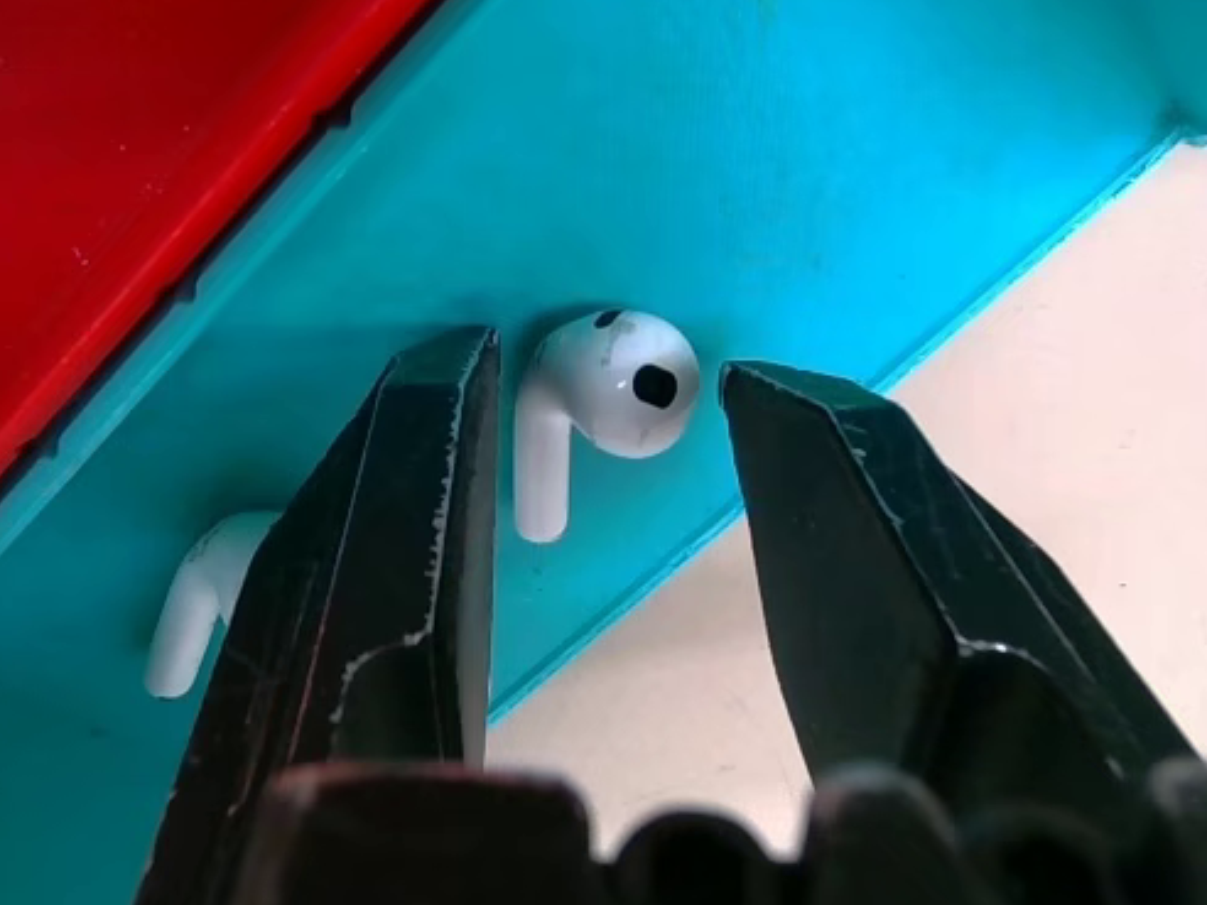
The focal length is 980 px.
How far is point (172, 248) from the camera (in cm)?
6.1
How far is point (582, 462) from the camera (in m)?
0.110
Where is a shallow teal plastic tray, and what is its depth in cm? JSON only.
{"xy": [859, 11], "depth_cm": 9.4}
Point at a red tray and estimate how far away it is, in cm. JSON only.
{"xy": [74, 13], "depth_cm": 8.3}
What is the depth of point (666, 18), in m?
0.091
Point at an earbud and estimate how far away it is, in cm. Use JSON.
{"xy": [614, 374], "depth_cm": 9.5}
